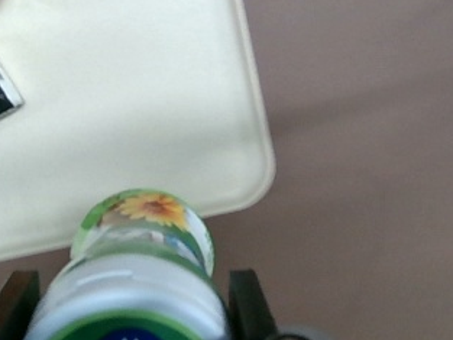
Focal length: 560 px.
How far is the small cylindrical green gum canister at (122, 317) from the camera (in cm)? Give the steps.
Physical size ≈ 4.4 cm
Edge pixels: (34, 317), (226, 317)
Size in pixels = 226 - 34 = 192 px
Depth = focal length * physical size / size in pixels = 560 * 4.4 / 192 = 12.8 cm
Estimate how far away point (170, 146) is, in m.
0.419
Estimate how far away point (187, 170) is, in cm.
42.2
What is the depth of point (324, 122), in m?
0.418
